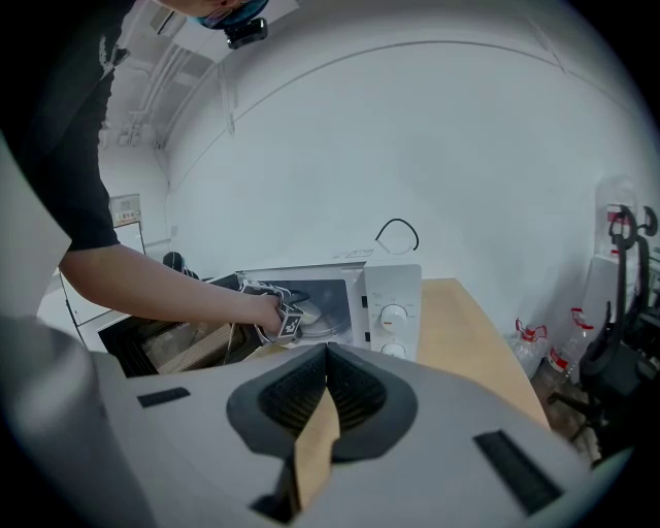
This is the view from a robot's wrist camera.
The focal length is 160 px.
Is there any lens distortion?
Yes, the view is strongly curved like a fisheye, with dark corners.
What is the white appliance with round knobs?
It is a microwave.
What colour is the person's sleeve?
Black
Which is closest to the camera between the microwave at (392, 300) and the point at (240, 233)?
microwave at (392, 300)
